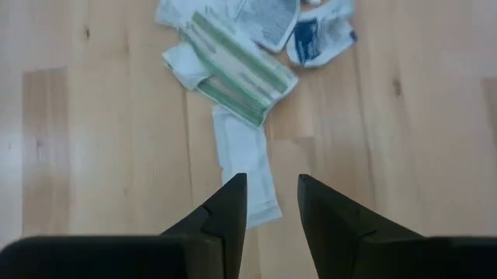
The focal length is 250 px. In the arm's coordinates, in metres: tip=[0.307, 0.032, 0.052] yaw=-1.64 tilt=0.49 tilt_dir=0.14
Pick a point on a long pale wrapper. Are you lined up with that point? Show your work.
Long pale wrapper: pixel (247, 158)
Spot straight below the gripper: (274, 178)
Gap right in the image ≈ -0.018 m
Gap up in the image ≈ 0.014 m
Image right, in the arm's axes = (cos(yaw), sin(yaw)) = (cos(-1.64), sin(-1.64)) = (-0.069, -0.998)
Image up, in the arm's axes = (-sin(yaw), cos(yaw)) = (0.998, -0.069)
Move = gap right × image right + gap up × image up = -0.018 × (-0.069, -0.998) + 0.014 × (0.998, -0.069) = (0.015, 0.017) m
New position = tip + move = (0.307, 0.032) + (0.015, 0.017) = (0.322, 0.049) m
Length of the move = √(0.015² + 0.017²) = 0.023 m
Lined up (within 0.02 m)? 0.023 ≥ 0.02, so no
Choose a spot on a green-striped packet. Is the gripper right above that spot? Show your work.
Green-striped packet: pixel (234, 74)
Spot straight below the gripper: (274, 178)
Gap right in the image ≈ -0.027 m
Gap up in the image ≈ 0.070 m
Image right, in the arm's axes = (cos(yaw), sin(yaw)) = (cos(-1.64), sin(-1.64)) = (-0.069, -0.998)
Image up, in the arm's axes = (-sin(yaw), cos(yaw)) = (0.998, -0.069)
Move = gap right × image right + gap up × image up = -0.027 × (-0.069, -0.998) + 0.070 × (0.998, -0.069) = (0.072, 0.022) m
New position = tip + move = (0.307, 0.032) + (0.072, 0.022) = (0.379, 0.054) m
Length of the move = √(0.072² + 0.022²) = 0.075 m
Lined up (within 0.02 m)? 0.075 ≥ 0.02, so no
